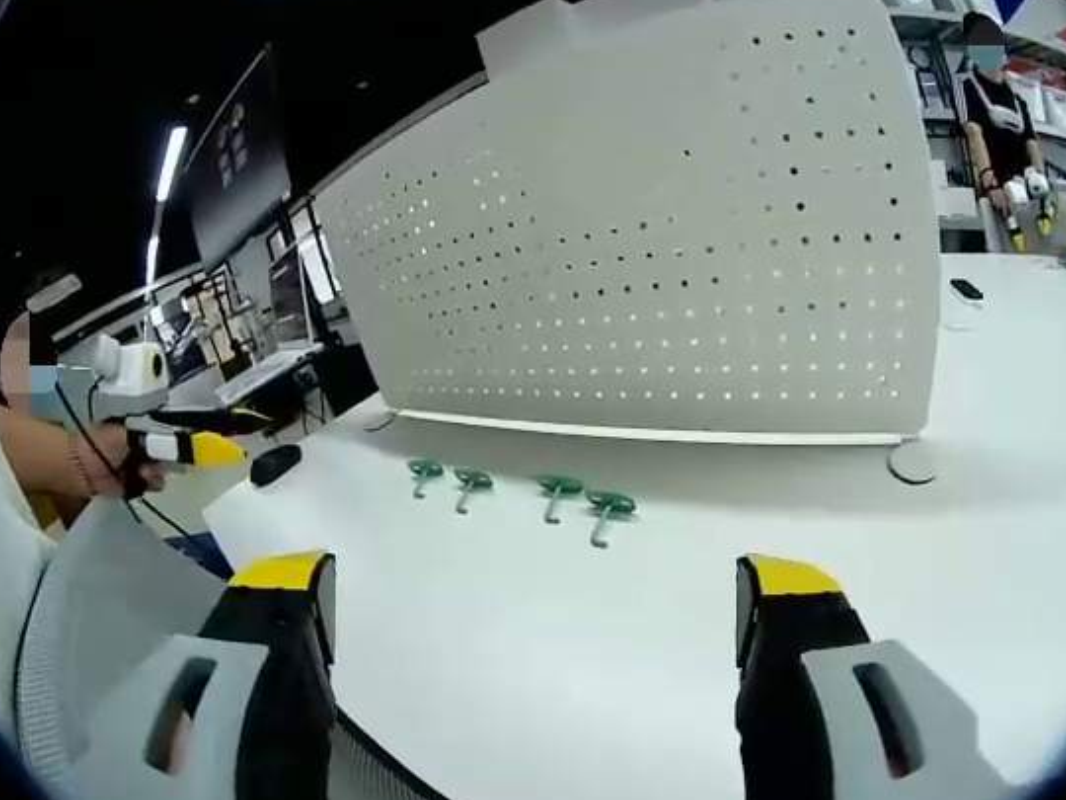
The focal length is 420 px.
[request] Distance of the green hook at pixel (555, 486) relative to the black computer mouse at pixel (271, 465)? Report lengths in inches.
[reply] 18.1 inches
